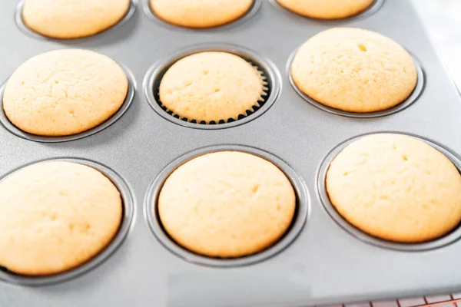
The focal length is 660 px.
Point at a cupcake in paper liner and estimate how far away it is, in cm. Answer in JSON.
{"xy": [212, 88], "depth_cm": 36.9}
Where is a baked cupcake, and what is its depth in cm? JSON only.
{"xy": [227, 205], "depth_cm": 31.8}
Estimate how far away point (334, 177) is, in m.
0.33
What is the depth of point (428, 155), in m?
0.33
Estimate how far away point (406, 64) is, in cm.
37.7
